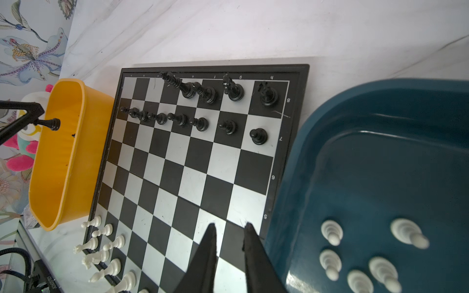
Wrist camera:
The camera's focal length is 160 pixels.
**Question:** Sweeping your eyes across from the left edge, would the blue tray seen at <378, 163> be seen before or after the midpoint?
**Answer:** after

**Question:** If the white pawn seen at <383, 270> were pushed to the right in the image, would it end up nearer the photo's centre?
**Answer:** no

